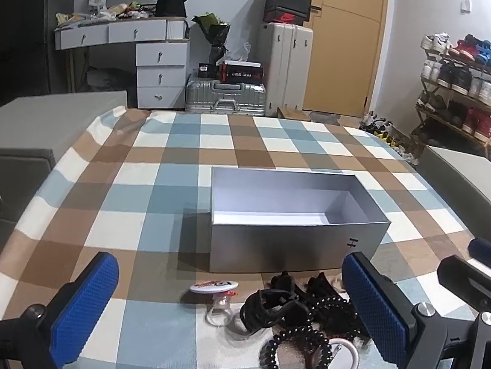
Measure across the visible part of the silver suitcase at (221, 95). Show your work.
Physical span ~ 47.1 cm
Endpoints: (186, 94), (265, 98)
Span in pixels = sqrt((265 - 186)**2 + (98 - 94)**2) = 79 px
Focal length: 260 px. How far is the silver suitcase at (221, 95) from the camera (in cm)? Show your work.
Depth = focal length * physical span / span in pixels = 260 * 47.1 / 79 = 155.0 cm
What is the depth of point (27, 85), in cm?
144.3
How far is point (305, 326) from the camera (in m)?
0.186
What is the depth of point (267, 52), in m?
1.625
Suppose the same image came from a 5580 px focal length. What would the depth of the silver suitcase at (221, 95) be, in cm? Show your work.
Depth = focal length * physical span / span in pixels = 5580 * 47.1 / 79 = 3326.8 cm
